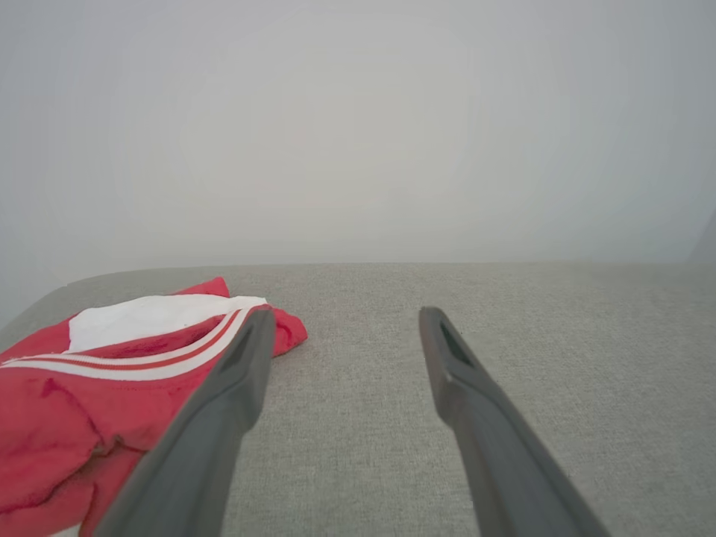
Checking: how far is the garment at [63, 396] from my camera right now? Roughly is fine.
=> 0.18 m, roughly.
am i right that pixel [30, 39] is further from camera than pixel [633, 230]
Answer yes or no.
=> no
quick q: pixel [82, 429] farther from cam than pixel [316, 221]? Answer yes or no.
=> no
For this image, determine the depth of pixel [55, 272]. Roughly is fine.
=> The camera is 0.61 m from pixel [55, 272].
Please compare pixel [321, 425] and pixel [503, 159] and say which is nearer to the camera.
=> Closer: pixel [321, 425]
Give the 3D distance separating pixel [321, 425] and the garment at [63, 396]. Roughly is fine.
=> Roughly 0.14 m in a straight line.
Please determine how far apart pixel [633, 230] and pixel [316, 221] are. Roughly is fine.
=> The distance is about 0.55 m.
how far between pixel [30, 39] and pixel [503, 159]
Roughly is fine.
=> About 0.65 m, straight-line.
